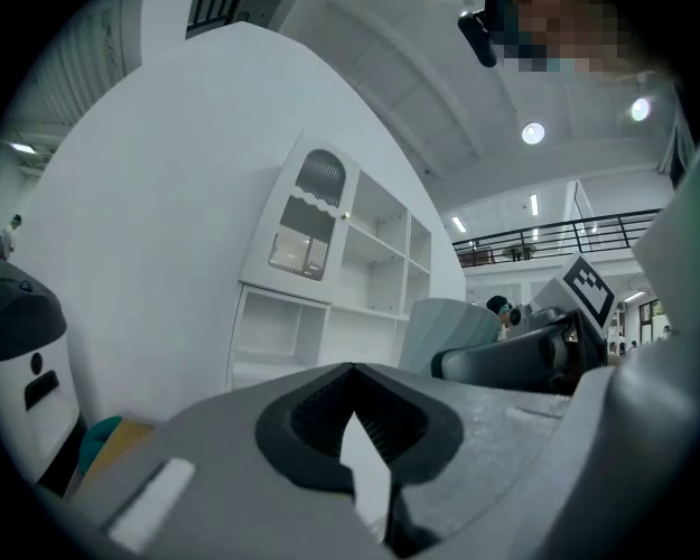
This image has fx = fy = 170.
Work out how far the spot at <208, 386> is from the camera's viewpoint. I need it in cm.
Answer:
45 centimetres.
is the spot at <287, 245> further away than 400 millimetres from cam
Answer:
Yes.
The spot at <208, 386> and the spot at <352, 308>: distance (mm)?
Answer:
621 millimetres.
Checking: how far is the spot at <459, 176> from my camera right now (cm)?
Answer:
414 centimetres.
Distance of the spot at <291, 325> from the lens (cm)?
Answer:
69 centimetres.
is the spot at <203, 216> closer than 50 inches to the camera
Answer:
Yes.
